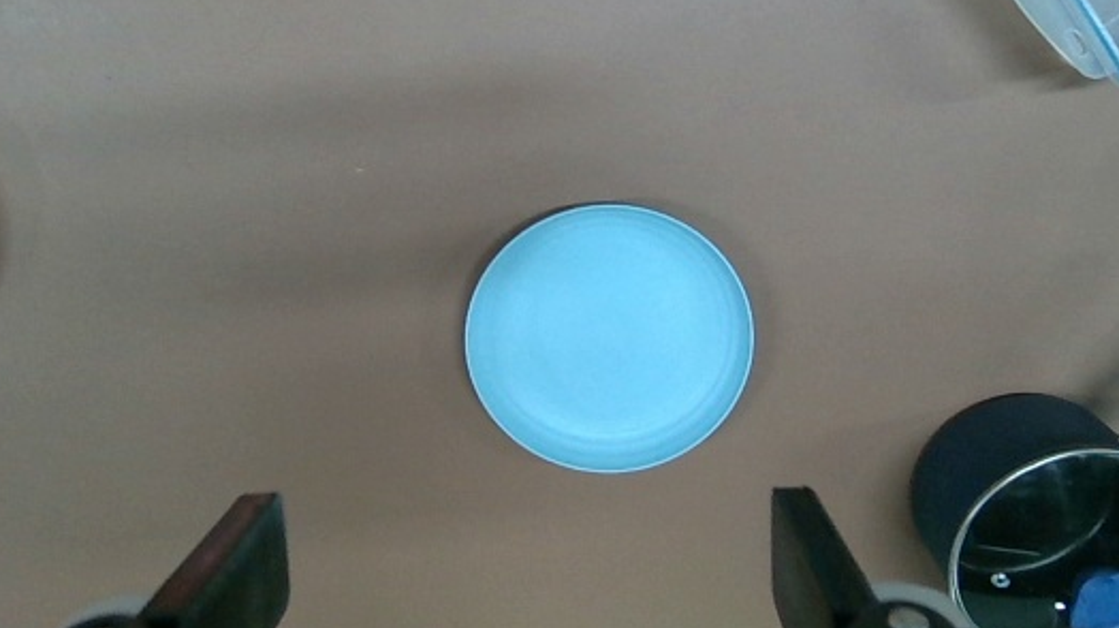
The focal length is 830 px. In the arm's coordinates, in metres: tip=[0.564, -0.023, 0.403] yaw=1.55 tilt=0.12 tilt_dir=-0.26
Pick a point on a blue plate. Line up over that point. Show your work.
Blue plate: at (607, 315)
Spot straight below the gripper: (581, 147)
Error right in the picture ≈ 0.017 m
Error up in the picture ≈ -0.119 m
Picture right, in the arm's axes = (cos(yaw), sin(yaw)) = (cos(1.55), sin(1.55)) = (0.021, 1.000)
Picture up, in the arm's axes = (-sin(yaw), cos(yaw)) = (-1.000, 0.021)
Move = error right * picture right + error up * picture up = 0.017 * (0.021, 1.000) + (-0.119) * (-1.000, 0.021) = (0.119, 0.015) m
Target = tip + move = (0.564, -0.023) + (0.119, 0.015) = (0.683, -0.008) m
Length of the move = sqrt(0.119^2 + 0.015^2) = 0.120 m
Lined up before moving (within 0.02 m)? 0.120 >= 0.02, so no
